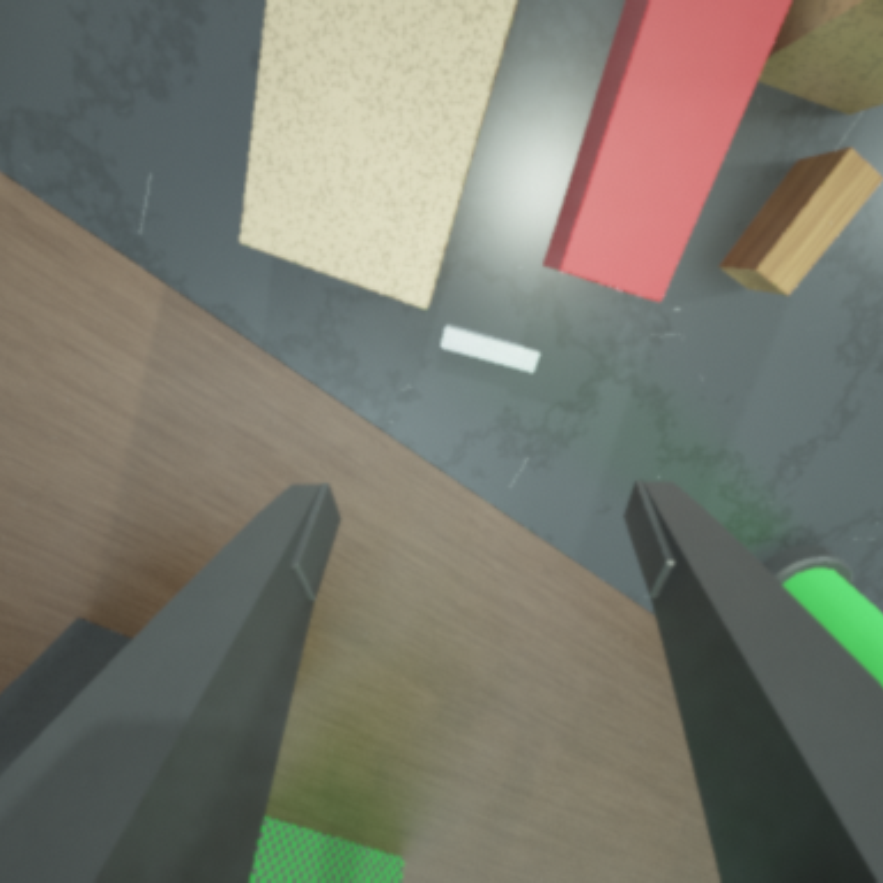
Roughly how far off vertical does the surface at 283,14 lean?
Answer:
around 90 deg
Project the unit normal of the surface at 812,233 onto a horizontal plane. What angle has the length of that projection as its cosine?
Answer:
around 90 deg
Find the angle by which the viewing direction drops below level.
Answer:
around 65 deg
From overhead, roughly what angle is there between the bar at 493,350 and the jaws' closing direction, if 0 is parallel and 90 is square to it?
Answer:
around 16 deg
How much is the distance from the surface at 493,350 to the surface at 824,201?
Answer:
around 8.2 inches
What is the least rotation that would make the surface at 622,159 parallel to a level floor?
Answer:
around 0 deg
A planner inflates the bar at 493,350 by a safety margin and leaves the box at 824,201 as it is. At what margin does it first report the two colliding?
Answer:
around 5.3 inches
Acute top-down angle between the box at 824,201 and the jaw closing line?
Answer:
around 60 deg
